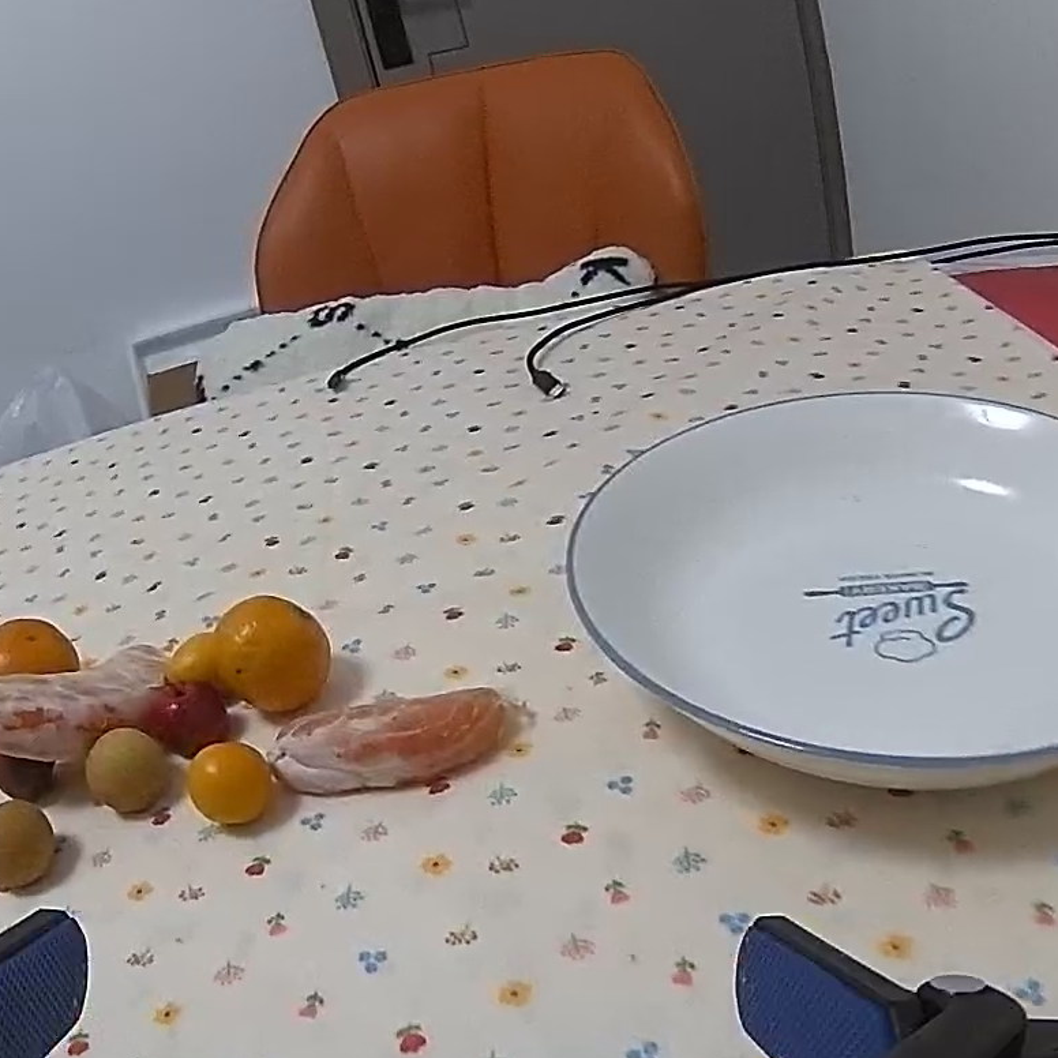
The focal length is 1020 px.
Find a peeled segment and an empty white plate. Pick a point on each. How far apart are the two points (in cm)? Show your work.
Peeled segment: at (396, 738), depth ≈ 28.6 cm
Empty white plate: at (666, 487), depth ≈ 33.9 cm
Difference across the image ≈ 12.4 cm
Depth difference = 33.9 − 28.6 = 5.3 cm
Distance = √(difference across the image² + depth difference²) = √(12.4² + 5.3²) = 13.5 cm
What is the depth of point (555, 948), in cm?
23.5
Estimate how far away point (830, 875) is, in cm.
22.9
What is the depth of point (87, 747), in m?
0.32
